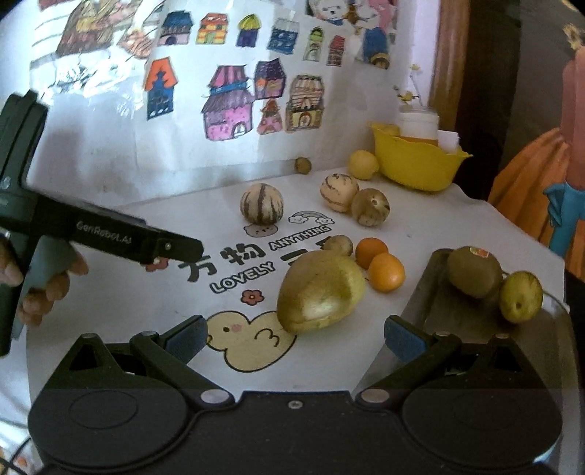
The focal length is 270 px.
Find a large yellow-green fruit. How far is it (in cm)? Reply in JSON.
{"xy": [321, 291], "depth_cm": 17.4}
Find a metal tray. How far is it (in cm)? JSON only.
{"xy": [439, 311], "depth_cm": 22.4}
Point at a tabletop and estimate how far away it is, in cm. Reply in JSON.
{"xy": [110, 311], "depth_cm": 18.5}
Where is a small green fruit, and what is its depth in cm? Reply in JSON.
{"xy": [521, 297], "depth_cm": 18.6}
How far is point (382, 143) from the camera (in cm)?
46.6
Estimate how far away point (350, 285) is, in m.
0.18
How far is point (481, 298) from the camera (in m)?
0.23
